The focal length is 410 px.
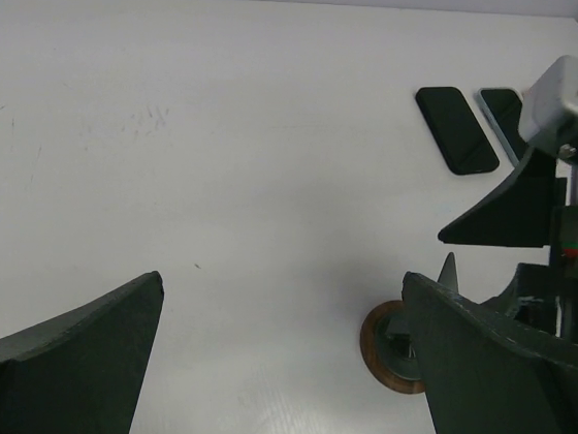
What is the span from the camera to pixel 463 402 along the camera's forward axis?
3.81 inches

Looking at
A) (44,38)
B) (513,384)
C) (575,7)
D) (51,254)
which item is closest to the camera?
(513,384)

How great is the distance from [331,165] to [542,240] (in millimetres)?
266

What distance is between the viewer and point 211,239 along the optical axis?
0.424m

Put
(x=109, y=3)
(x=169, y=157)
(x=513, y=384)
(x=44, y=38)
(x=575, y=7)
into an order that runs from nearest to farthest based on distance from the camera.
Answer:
(x=513, y=384) → (x=169, y=157) → (x=44, y=38) → (x=109, y=3) → (x=575, y=7)

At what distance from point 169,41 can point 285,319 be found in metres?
0.406

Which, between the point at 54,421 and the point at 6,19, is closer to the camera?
the point at 54,421

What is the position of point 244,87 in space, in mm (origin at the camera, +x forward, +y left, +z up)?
(541, 59, 170)

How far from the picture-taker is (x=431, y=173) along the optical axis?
1.758ft

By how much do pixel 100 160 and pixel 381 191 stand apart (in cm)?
32.7

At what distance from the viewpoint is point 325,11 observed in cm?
66.0

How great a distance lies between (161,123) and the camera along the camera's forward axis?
484mm

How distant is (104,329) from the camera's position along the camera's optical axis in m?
0.101

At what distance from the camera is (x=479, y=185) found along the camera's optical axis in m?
0.543

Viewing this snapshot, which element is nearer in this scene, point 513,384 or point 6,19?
point 513,384

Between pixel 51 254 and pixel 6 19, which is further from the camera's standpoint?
pixel 6 19

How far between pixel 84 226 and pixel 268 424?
0.260 m

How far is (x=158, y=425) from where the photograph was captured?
0.330 metres

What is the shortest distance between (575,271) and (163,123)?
1.424ft

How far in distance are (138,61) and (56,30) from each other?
11.3 cm

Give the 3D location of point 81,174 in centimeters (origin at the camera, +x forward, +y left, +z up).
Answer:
(43.0, 22.2, 4.6)

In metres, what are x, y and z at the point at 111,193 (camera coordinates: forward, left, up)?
(0.426, 0.187, 0.024)

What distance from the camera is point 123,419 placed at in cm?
11.2
